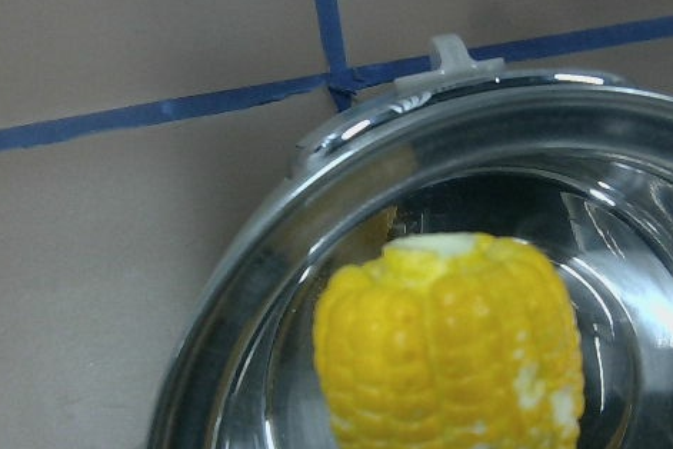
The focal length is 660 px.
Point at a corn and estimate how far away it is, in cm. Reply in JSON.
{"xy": [447, 339], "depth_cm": 11.8}
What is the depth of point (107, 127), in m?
0.293
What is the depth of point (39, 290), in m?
0.298
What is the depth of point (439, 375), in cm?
11.8
